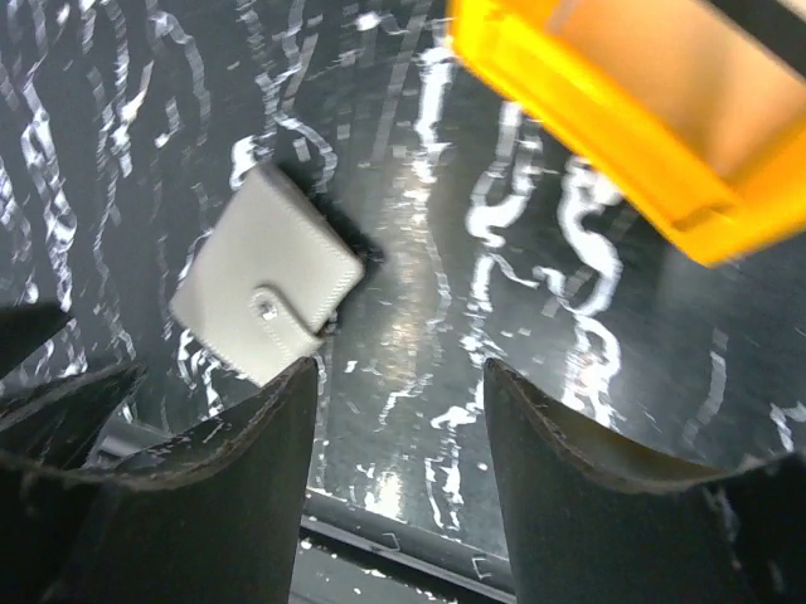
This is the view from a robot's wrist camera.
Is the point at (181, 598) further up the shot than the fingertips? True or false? False
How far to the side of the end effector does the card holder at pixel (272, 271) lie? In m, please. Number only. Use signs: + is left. 0.066
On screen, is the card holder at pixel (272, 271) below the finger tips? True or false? False
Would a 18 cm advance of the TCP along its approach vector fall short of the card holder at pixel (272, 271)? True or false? False
